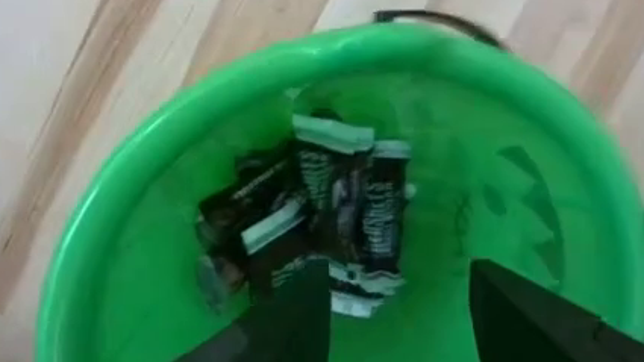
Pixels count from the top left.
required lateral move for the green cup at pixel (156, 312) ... left
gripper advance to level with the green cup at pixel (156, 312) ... 1.3 inches
